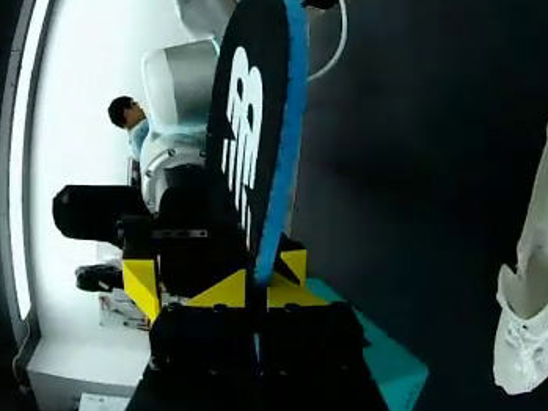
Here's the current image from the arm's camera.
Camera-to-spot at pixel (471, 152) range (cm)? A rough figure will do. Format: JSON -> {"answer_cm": 38}
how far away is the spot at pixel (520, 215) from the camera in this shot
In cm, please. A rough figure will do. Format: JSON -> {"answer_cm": 31}
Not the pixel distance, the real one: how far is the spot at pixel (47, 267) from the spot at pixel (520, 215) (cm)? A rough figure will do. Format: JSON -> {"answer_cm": 372}
